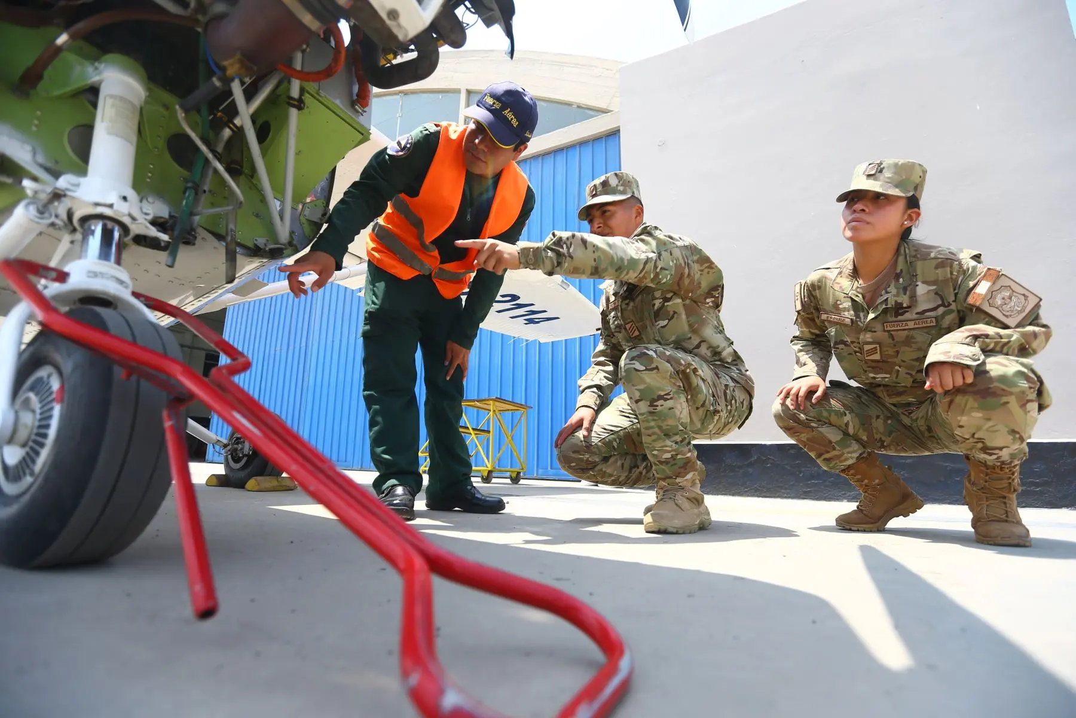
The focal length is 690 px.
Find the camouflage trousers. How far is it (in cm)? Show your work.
Pixel: (925, 423)
Opposite edges: (785, 432), (1036, 408)
Span in pixels = sqrt((1036 - 785)^2 + (432 - 408)^2) = 252 px
Physical span: about 77.3 cm
Depth = focal length * physical span / span in pixels = 690 * 77.3 / 252 = 211.7 cm
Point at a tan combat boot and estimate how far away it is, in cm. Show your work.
Pixel: (995, 504)
Opposite edges: (984, 464), (1006, 545)
Span in pixels = sqrt((1006 - 984)^2 + (545 - 464)^2) = 84 px
Physical span: about 23.5 cm
Depth = focal length * physical span / span in pixels = 690 * 23.5 / 84 = 193.0 cm
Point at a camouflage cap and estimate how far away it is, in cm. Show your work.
Pixel: (887, 178)
Opposite edges: (837, 195), (925, 176)
Span in pixels = sqrt((925 - 837)^2 + (195 - 176)^2) = 90 px
Physical span: about 28.4 cm
Depth = focal length * physical span / span in pixels = 690 * 28.4 / 90 = 217.7 cm
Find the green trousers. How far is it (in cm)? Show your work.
Pixel: (397, 382)
Opposite edges: (393, 274), (427, 496)
Span in pixels = sqrt((427 - 393)^2 + (496 - 274)^2) = 225 px
Physical span: about 80.3 cm
Depth = focal length * physical span / span in pixels = 690 * 80.3 / 225 = 246.3 cm
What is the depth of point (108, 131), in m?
1.477
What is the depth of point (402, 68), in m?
2.008
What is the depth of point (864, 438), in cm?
221.0
